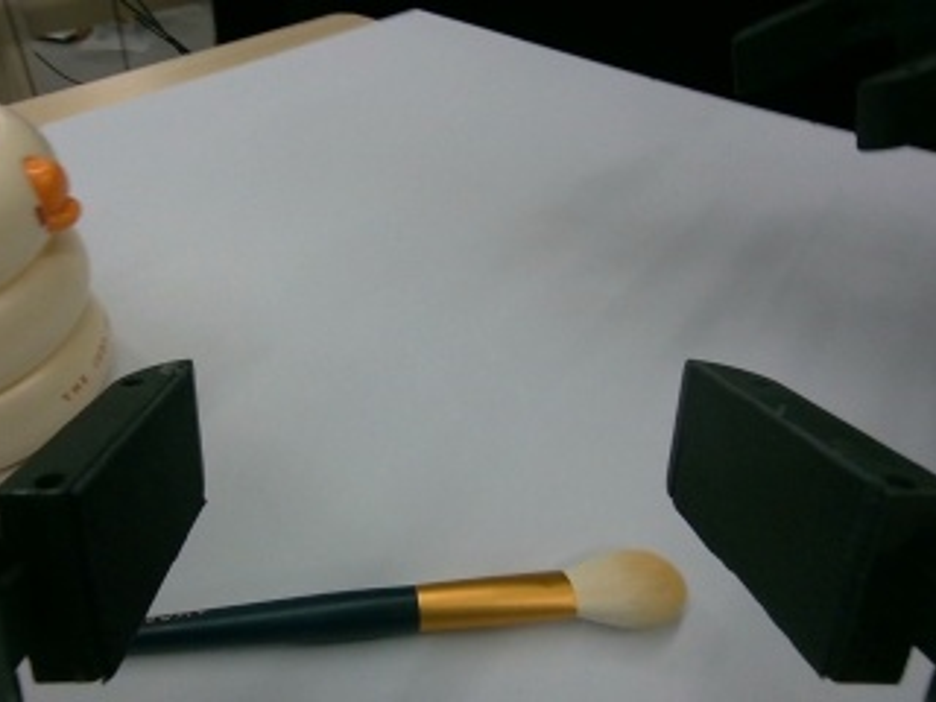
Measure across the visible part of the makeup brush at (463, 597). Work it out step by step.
Actual size ≈ 13.9 cm
Opposite edges: (210, 610), (686, 586)
Size in pixels = sqrt((686 - 210)^2 + (610 - 586)^2) = 477 px
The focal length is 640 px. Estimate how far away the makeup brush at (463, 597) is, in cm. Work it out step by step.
Depth = focal length * actual size / size in pixels = 640 * 13.9 / 477 = 18.6 cm
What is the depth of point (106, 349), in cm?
23.4
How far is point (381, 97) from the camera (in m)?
0.476
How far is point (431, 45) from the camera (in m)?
0.575
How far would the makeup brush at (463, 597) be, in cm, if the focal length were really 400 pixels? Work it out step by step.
Depth = focal length * actual size / size in pixels = 400 * 13.9 / 477 = 11.7 cm
